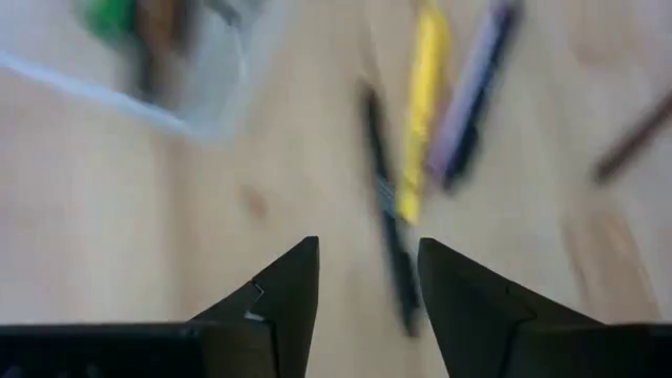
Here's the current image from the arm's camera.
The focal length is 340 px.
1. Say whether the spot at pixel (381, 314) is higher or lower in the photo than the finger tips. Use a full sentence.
The spot at pixel (381, 314) is lower in the photo.
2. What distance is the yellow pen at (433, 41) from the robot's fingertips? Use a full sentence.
Measured from the fingertips, the yellow pen at (433, 41) is 17.8 cm away.
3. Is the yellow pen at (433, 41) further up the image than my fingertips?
Yes.
